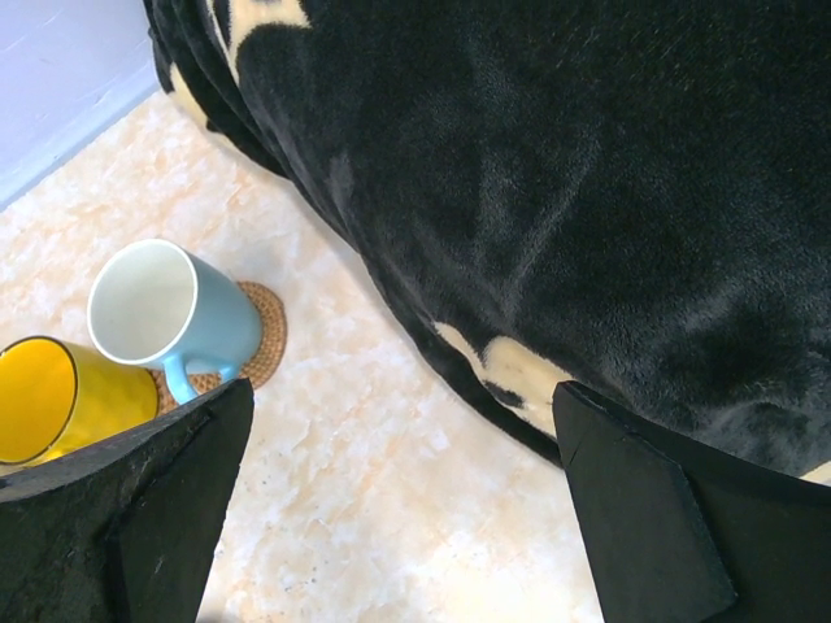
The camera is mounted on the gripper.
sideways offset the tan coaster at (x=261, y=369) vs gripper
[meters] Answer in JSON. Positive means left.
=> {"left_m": 0.118}
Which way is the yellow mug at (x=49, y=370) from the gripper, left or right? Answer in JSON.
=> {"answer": "left"}
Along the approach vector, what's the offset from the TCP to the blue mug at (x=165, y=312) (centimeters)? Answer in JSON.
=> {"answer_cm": 16.7}
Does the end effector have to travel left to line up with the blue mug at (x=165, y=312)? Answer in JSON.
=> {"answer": true}
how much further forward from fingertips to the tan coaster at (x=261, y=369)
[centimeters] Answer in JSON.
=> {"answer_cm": 14.8}
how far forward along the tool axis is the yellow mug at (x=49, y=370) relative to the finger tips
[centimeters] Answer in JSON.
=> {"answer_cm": 13.6}
